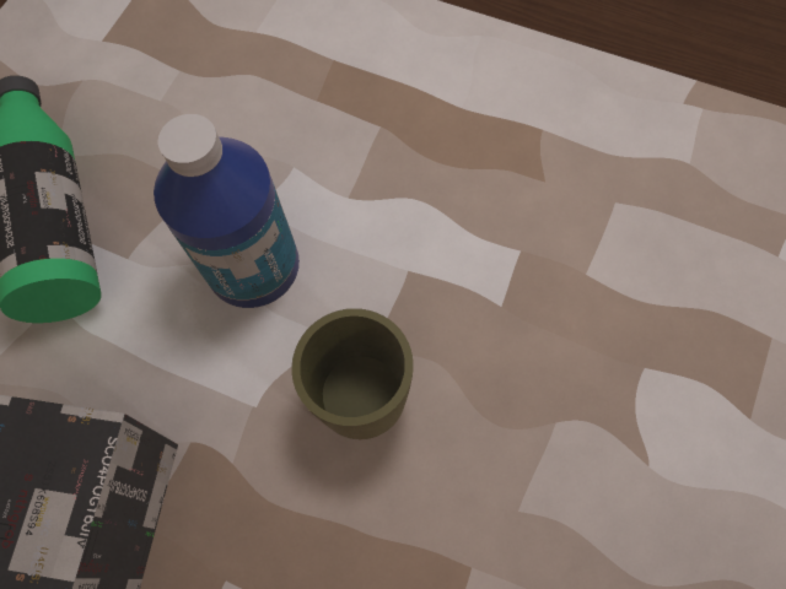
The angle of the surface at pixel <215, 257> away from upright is 0 deg.
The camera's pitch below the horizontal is 68 deg.
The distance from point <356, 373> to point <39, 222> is 0.228 m.
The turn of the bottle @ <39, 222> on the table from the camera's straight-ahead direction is 14 deg.
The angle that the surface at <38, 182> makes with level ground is 29 deg.
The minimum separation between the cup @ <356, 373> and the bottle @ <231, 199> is 0.056 m.
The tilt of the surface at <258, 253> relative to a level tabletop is 90 deg.
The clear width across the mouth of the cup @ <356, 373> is 0.060 m.
